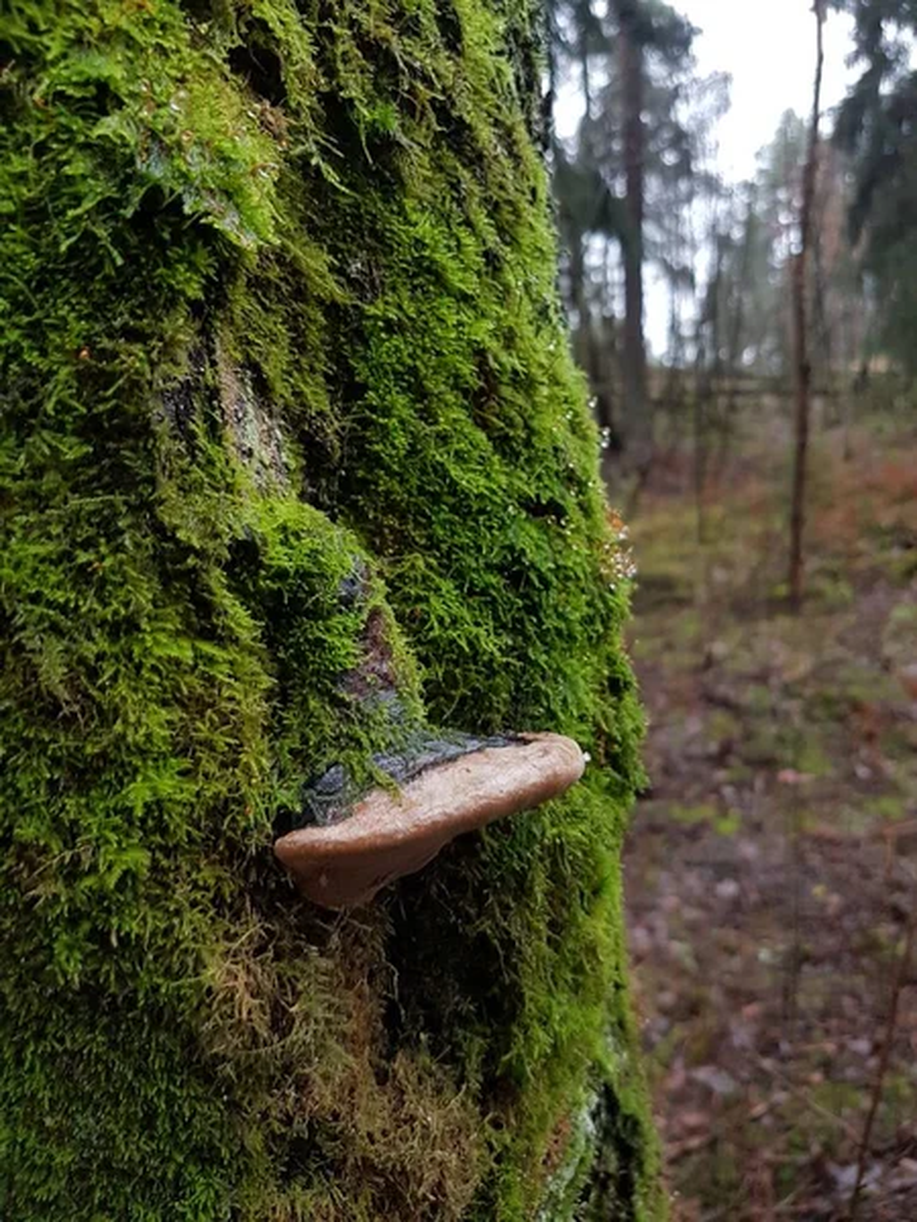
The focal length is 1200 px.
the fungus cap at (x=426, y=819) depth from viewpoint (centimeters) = 41.2
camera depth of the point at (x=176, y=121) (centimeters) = 43.4
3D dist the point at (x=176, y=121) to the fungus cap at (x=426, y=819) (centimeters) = 26.6
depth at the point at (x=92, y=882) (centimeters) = 42.2
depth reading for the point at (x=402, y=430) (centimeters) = 55.0
